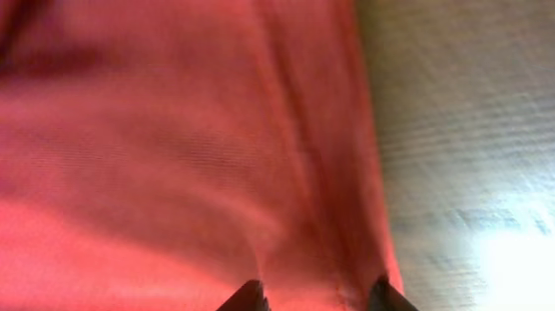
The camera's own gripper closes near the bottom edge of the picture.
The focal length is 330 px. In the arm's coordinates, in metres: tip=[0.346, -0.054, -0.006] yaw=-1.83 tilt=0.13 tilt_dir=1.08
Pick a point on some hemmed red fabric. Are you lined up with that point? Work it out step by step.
Hemmed red fabric: at (191, 181)
Where the gripper would land: (319, 280)
Gap right in the image ≈ -0.037 m
Gap up in the image ≈ 0.031 m
Image right, in the arm's axes = (cos(yaw), sin(yaw)) = (cos(-1.83), sin(-1.83)) = (-0.256, -0.967)
Image up, in the arm's axes = (-sin(yaw), cos(yaw)) = (0.967, -0.256)
Move = gap right · image right + gap up · image up = -0.037 · (-0.256, -0.967) + 0.031 · (0.967, -0.256) = (0.039, 0.028) m
Target = tip + move = (0.346, -0.054) + (0.039, 0.028) = (0.385, -0.026) m
Distance to move = √(0.039² + 0.028²) = 0.048 m
Lined up (within 0.02 m)? 0.048 ≥ 0.02, so no
